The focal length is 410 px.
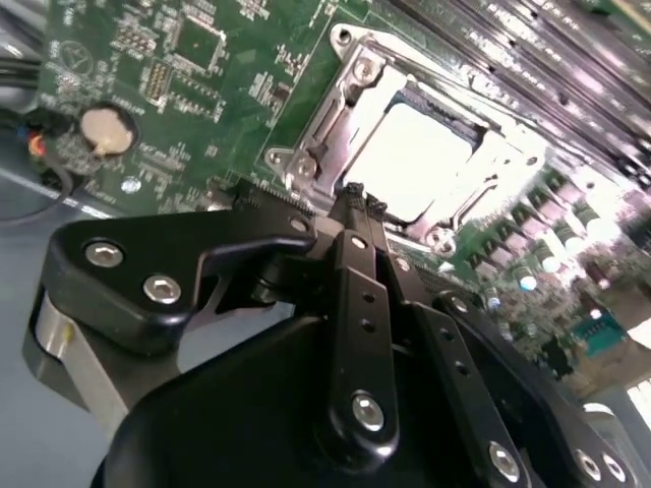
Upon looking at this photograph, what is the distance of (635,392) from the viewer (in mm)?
204

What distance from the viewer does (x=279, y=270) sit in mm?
107

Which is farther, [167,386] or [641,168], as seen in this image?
[641,168]

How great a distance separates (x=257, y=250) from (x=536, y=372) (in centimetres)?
7.6

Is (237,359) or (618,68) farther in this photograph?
(618,68)

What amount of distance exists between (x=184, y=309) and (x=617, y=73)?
0.169 m

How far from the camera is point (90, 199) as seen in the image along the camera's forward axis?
0.620ft

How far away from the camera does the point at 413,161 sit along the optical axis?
0.540 ft

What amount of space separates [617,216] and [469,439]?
0.561 feet

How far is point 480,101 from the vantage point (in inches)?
6.10

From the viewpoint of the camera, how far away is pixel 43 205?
176mm

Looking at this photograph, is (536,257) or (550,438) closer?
(550,438)

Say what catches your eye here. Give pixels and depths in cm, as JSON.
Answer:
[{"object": "glossy silver cpu cover", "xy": [415, 161], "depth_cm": 16.4}]

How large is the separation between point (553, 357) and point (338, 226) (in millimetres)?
177

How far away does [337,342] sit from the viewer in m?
0.074

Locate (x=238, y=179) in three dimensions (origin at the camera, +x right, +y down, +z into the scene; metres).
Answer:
(-0.038, -0.028, 0.182)

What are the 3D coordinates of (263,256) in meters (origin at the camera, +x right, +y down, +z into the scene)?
(-0.015, 0.004, 0.105)

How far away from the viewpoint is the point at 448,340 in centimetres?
9.0
